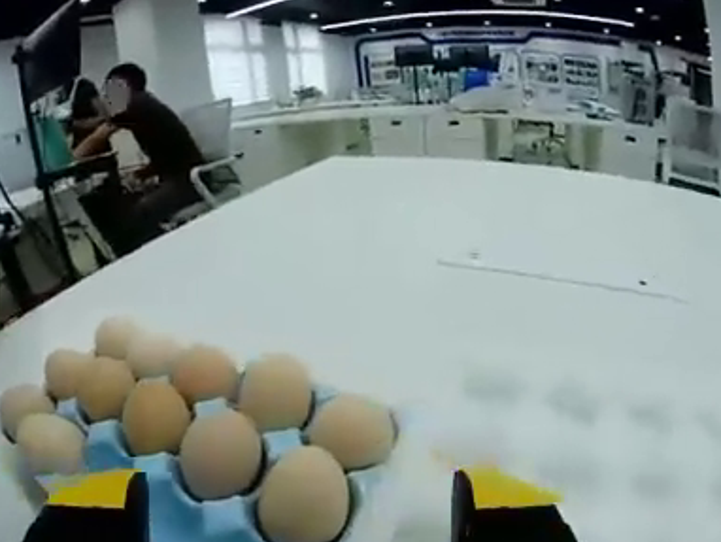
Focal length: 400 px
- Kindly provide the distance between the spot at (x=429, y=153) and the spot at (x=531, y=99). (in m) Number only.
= 1.03
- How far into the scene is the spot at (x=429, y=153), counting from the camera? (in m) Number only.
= 2.58
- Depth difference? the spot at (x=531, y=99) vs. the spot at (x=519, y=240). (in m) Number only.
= 2.20
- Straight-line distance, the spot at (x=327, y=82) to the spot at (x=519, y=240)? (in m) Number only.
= 6.34
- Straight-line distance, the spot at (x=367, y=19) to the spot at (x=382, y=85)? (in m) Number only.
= 1.27
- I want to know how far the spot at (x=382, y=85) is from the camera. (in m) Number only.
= 5.96
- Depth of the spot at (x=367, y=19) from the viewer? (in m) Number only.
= 5.78
